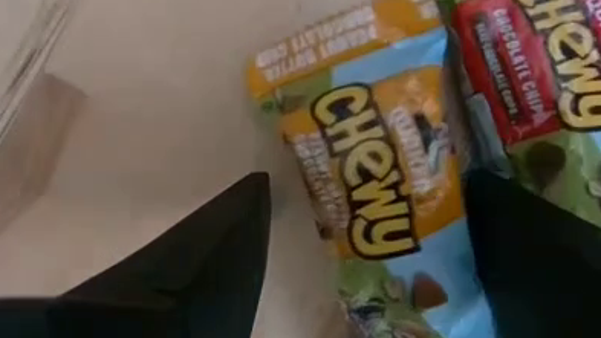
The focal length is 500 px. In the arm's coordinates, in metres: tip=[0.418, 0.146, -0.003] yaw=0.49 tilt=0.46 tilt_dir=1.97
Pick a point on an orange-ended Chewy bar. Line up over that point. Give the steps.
Orange-ended Chewy bar: pixel (367, 188)
Going straight down, the gripper lands at: (369, 189)
Gap right in the picture ≈ -0.003 m
Gap up in the picture ≈ 0.001 m
Picture right, in the arm's axes = (cos(yaw), sin(yaw)) = (cos(0.49), sin(0.49)) = (0.882, 0.471)
Picture up, in the arm's axes = (-sin(yaw), cos(yaw)) = (-0.471, 0.882)
Move = gap right * picture right + gap up * picture up = -0.003 * (0.882, 0.471) + 0.001 * (-0.471, 0.882) = (-0.003, -0.001) m
Target = tip + move = (0.418, 0.146) + (-0.003, -0.001) = (0.415, 0.145) m
Length of the move = sqrt((-0.003)^2 + (-0.001)^2) = 0.003 m
Lined up to begin with (within 0.02 m)? 0.003 < 0.02, so yes
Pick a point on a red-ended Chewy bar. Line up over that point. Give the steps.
Red-ended Chewy bar: pixel (558, 104)
Going straight down, the gripper lands at: (369, 189)
Gap right in the picture ≈ 0.031 m
Gap up in the picture ≈ 0.016 m
Picture right, in the arm's axes = (cos(yaw), sin(yaw)) = (cos(0.49), sin(0.49)) = (0.882, 0.471)
Picture up, in the arm's axes = (-sin(yaw), cos(yaw)) = (-0.471, 0.882)
Move = gap right * picture right + gap up * picture up = 0.031 * (0.882, 0.471) + 0.016 * (-0.471, 0.882) = (0.020, 0.029) m
Target = tip + move = (0.418, 0.146) + (0.020, 0.029) = (0.438, 0.175) m
Length of the move = sqrt(0.020^2 + 0.029^2) = 0.035 m
Lined up to begin with (within 0.02 m)? 0.035 >= 0.02, so no
